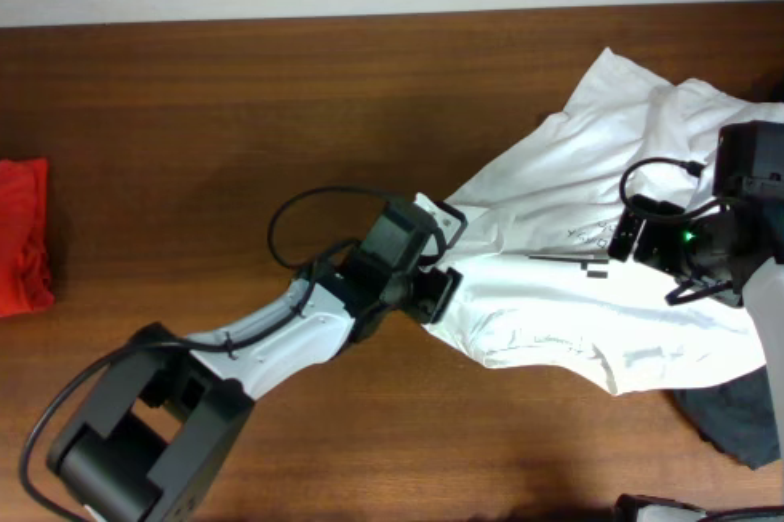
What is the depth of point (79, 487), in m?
0.464
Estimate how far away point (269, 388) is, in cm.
55.6
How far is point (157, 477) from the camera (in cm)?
45.3
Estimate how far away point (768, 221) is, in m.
0.522
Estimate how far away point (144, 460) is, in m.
0.470
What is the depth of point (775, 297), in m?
0.504
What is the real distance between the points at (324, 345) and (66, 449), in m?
0.216
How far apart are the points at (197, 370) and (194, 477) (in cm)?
6.9
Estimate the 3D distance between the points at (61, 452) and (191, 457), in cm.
8.8
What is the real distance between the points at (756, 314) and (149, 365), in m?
0.425
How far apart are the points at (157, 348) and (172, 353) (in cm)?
1.0
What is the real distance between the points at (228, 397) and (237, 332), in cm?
7.6
